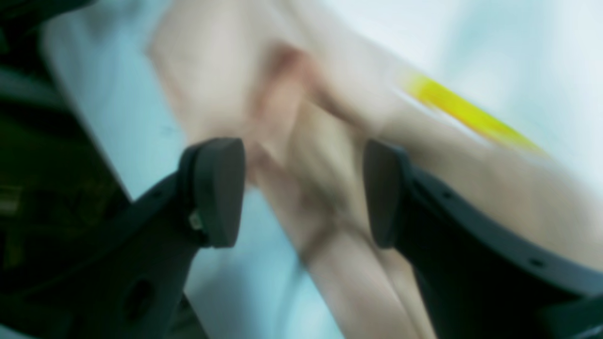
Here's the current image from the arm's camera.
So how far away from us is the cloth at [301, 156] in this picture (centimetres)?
About 21.0cm
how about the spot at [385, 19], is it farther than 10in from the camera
No
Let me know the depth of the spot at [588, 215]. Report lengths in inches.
About 5.1in
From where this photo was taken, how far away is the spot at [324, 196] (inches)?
About 7.8in
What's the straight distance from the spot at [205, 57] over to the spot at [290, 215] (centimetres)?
About 18.9cm
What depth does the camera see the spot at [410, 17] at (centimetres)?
About 17.8cm
